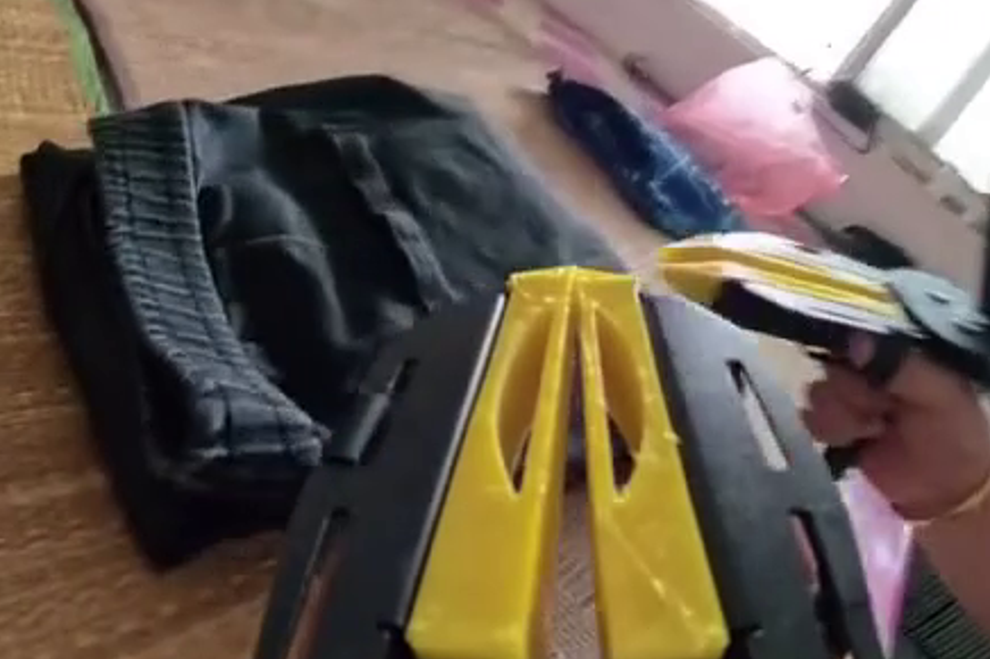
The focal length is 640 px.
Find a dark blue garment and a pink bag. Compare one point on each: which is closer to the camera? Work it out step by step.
Dark blue garment: at (648, 169), depth ≈ 88.7 cm
Pink bag: at (754, 130), depth ≈ 124.6 cm
Depths: 88.7 < 124.6
Closer: dark blue garment
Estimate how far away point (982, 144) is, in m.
1.606
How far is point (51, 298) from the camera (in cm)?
23.1
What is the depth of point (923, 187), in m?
1.599
